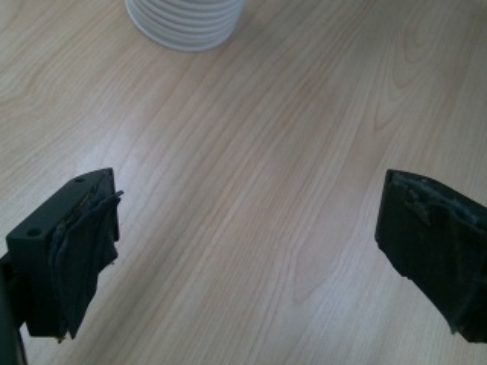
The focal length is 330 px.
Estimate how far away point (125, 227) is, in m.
0.16
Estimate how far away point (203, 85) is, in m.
0.20
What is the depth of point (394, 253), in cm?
7.7
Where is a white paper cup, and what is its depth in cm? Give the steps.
Position in the image: (189, 26)
Opposite edges: (136, 25), (235, 25)
Size in the image = 235 - 136 = 99 px
Physical size ~ 6.0 cm
Depth = focal length * physical size / size in the image = 330 * 6.0 / 99 = 20.0 cm
